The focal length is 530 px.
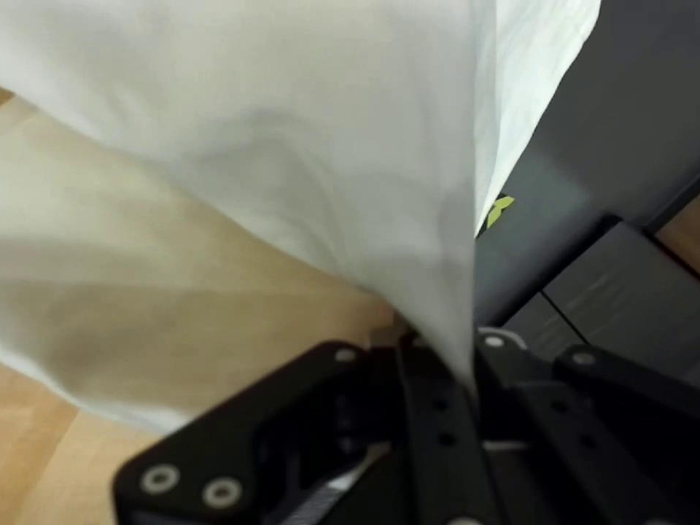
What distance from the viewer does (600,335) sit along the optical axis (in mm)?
1892

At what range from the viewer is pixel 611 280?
1.925 m

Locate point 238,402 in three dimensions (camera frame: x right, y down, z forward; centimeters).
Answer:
(-2.1, 2.7, 10.1)

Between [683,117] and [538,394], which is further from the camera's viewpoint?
[683,117]

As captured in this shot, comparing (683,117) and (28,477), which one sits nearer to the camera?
(28,477)

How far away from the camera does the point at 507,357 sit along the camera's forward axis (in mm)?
122

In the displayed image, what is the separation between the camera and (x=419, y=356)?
4.75 inches

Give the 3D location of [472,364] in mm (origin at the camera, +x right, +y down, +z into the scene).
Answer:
(28, 23, 123)

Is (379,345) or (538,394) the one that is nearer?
(538,394)

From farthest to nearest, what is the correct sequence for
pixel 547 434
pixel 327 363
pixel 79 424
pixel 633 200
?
pixel 633 200 → pixel 79 424 → pixel 327 363 → pixel 547 434

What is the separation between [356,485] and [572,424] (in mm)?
38

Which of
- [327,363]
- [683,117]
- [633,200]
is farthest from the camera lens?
[633,200]

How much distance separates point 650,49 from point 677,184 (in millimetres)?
668

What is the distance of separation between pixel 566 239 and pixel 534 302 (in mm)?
292

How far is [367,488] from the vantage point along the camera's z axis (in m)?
0.085

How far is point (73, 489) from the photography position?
0.390 m

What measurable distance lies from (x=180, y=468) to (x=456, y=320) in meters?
0.077

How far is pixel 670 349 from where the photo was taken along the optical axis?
1.733 m

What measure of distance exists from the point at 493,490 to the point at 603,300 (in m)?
2.047

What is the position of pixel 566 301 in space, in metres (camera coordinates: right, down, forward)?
(0.802, 0.145, 2.011)

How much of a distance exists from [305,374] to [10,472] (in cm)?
34.8

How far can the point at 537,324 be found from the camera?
6.763 feet

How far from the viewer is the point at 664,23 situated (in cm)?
145.5
